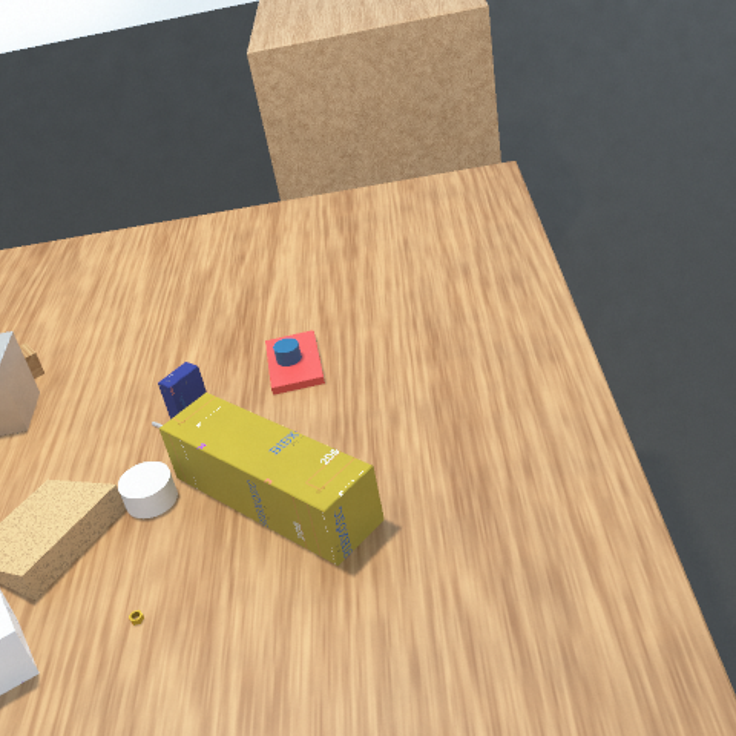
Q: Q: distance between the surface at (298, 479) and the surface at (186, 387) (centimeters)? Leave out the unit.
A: 20.4
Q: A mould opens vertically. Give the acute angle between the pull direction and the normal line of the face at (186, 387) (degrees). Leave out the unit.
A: 89
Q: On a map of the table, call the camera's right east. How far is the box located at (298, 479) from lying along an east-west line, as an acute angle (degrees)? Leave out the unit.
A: 39
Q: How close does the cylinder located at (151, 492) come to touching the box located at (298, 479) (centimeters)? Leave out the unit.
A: 0.7
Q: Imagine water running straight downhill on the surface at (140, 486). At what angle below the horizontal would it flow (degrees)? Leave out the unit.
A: 0
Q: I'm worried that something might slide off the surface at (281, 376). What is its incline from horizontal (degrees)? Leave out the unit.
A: 1
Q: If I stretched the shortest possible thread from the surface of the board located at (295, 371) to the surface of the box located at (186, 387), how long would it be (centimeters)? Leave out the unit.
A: 6.0
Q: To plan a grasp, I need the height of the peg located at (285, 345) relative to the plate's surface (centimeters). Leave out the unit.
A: 1.6
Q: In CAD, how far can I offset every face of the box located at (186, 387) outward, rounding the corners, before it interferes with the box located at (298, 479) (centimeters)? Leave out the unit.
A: 4.6
